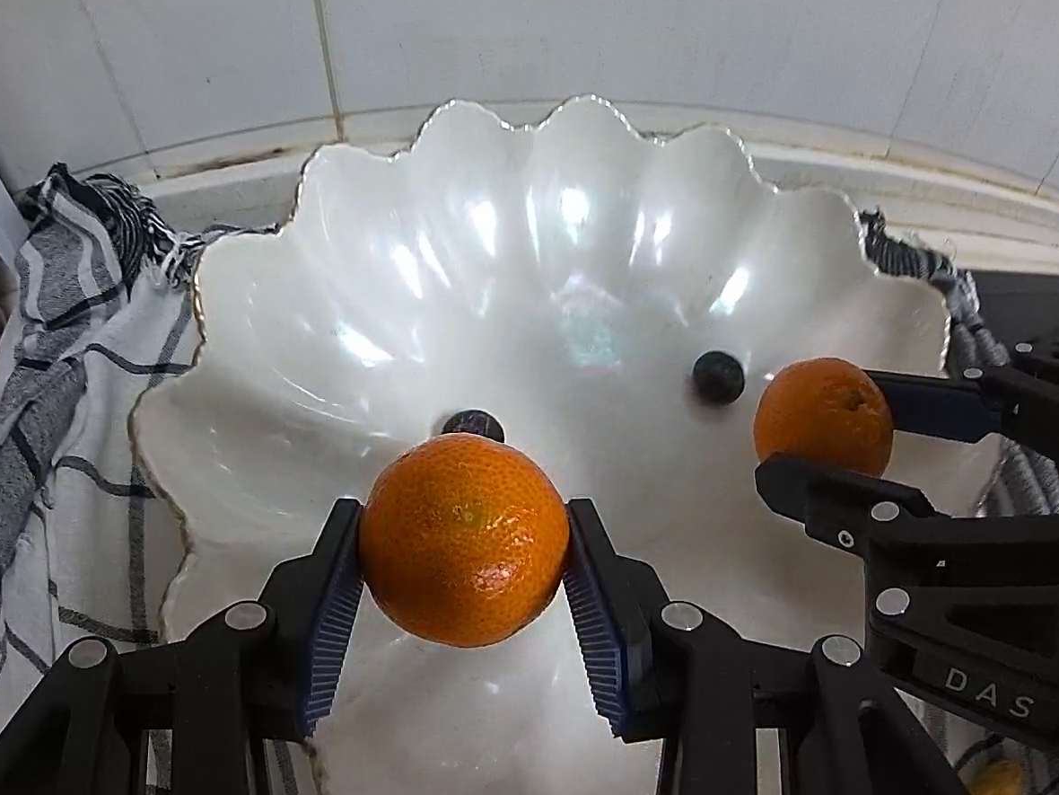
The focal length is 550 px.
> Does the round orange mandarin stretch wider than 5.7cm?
No.
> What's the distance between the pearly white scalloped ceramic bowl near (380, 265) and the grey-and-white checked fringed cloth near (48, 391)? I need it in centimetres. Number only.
16.3
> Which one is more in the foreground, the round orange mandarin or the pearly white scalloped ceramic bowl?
round orange mandarin
